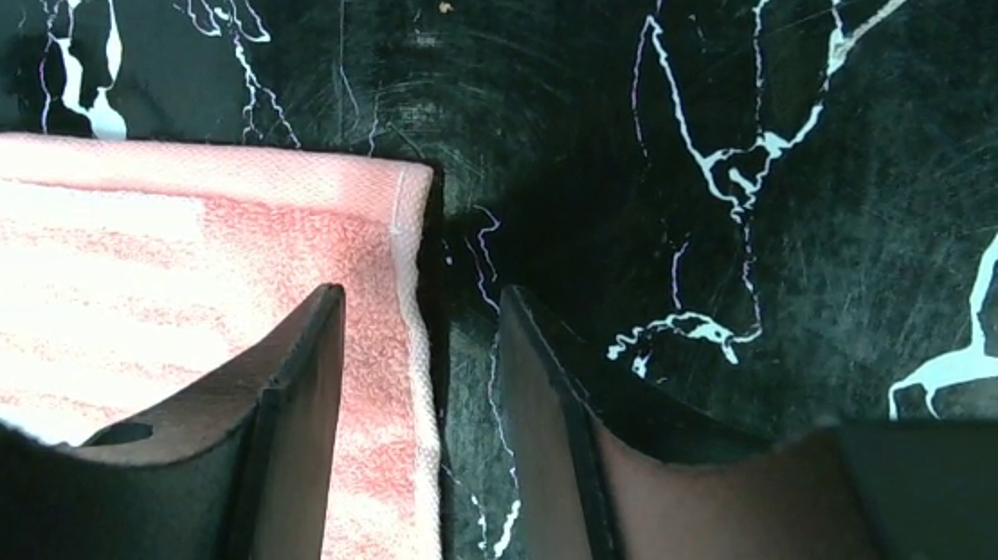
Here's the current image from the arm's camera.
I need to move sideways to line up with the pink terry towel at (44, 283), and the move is 105 mm to the left.
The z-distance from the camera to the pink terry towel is 194 mm.
